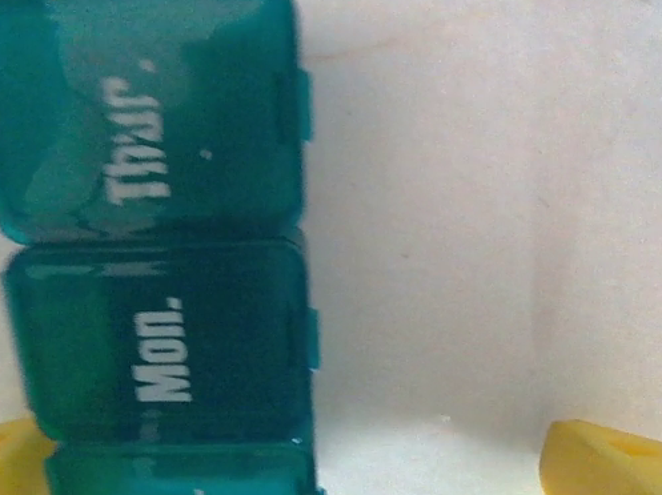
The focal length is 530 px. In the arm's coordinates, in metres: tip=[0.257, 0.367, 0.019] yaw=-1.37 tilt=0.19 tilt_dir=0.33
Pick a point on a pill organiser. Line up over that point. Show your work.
Pill organiser: pixel (157, 322)
Going straight down, the gripper lands at: (307, 443)
Gap right in the image ≈ -0.019 m
Gap up in the image ≈ 0.030 m
Image right, in the arm's axes = (cos(yaw), sin(yaw)) = (cos(-1.37), sin(-1.37)) = (0.199, -0.980)
Image up, in the arm's axes = (-sin(yaw), cos(yaw)) = (0.980, 0.199)
Move = gap right × image right + gap up × image up = -0.019 × (0.199, -0.980) + 0.030 × (0.980, 0.199) = (0.026, 0.025) m
Target = tip + move = (0.257, 0.367) + (0.026, 0.025) = (0.283, 0.392) m
Distance to move = √(0.026² + 0.025²) = 0.036 m
Lined up to begin with (within 0.02 m)? 0.036 ≥ 0.02, so no
